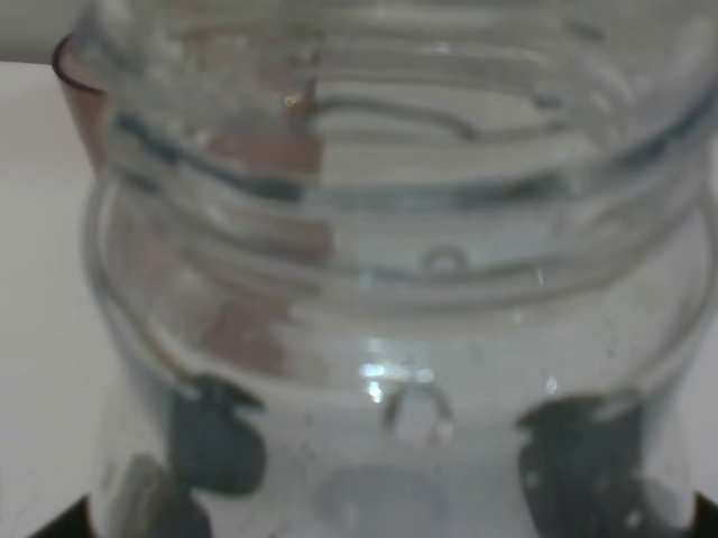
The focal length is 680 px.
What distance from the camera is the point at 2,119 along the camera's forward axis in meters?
0.326

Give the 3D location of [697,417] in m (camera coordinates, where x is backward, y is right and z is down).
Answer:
(-0.199, 0.097, 0.042)

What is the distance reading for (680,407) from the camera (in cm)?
20.2

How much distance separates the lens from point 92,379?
216mm

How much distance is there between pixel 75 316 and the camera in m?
0.234

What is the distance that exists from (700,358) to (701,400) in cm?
1.7

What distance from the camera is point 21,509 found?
18.7 centimetres

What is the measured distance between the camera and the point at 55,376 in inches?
8.60

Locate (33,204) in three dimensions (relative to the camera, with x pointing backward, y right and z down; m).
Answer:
(-0.278, -0.132, -0.027)

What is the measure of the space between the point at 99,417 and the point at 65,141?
0.154 m

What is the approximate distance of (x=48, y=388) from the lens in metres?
0.216

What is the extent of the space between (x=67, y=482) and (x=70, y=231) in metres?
0.107

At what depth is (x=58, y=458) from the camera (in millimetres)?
198

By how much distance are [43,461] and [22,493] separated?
0.034ft

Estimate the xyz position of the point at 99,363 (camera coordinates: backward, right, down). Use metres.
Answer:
(-0.219, -0.083, 0.030)

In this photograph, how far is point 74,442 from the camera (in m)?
0.202
